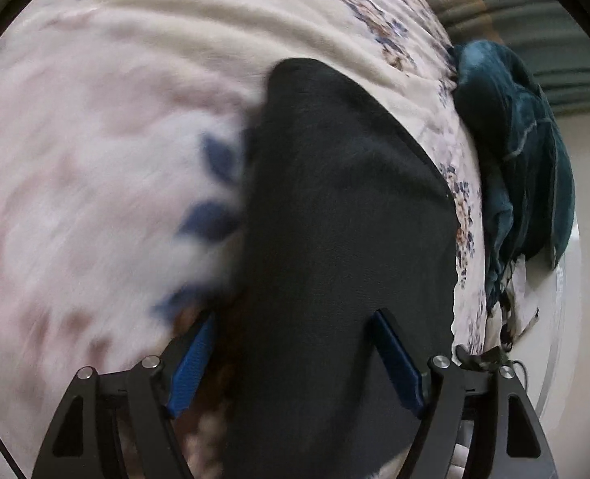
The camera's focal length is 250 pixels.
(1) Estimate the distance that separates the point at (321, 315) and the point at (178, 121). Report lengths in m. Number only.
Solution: 0.102
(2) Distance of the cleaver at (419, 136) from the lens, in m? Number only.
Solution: Not in the image
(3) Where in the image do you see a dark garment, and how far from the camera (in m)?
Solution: (333, 252), 0.111 metres
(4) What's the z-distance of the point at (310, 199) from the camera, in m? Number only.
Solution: 0.108
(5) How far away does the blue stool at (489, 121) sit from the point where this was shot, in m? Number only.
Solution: Blue stool not visible
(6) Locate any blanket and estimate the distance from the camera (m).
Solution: (88, 150), 0.063 metres
